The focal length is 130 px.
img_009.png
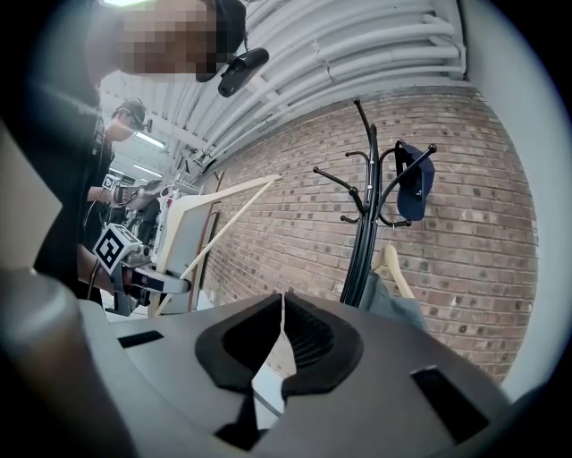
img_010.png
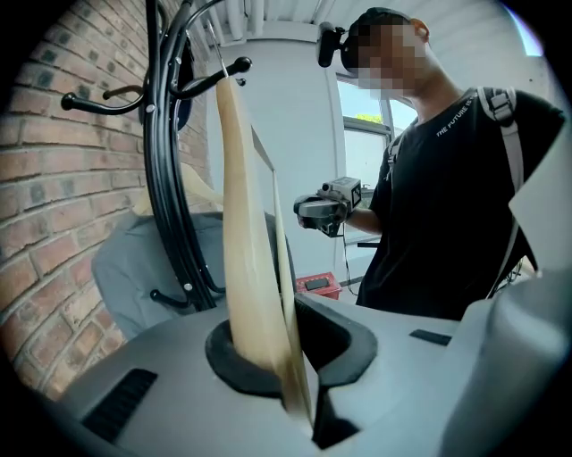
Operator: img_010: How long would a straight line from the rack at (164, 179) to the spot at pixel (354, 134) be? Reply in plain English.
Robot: The vector from the rack at (164, 179) to the spot at pixel (354, 134) has a length of 177.9 centimetres.
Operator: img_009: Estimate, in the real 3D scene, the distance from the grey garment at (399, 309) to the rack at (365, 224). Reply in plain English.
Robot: distance from the grey garment at (399, 309) to the rack at (365, 224) is roughly 23.2 centimetres
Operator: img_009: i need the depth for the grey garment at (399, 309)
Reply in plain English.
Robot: Along the camera's viewing axis, the grey garment at (399, 309) is 19.2 centimetres out.
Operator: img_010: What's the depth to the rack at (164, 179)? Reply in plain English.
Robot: The distance between the lens and the rack at (164, 179) is 13.5 centimetres.
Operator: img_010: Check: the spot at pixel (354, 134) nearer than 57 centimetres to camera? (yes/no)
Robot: no
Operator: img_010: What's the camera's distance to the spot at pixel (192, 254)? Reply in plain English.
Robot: The spot at pixel (192, 254) is at a depth of 18.3 centimetres.
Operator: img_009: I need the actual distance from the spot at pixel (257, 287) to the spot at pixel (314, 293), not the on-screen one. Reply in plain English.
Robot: The vector from the spot at pixel (257, 287) to the spot at pixel (314, 293) has a length of 46.2 centimetres.
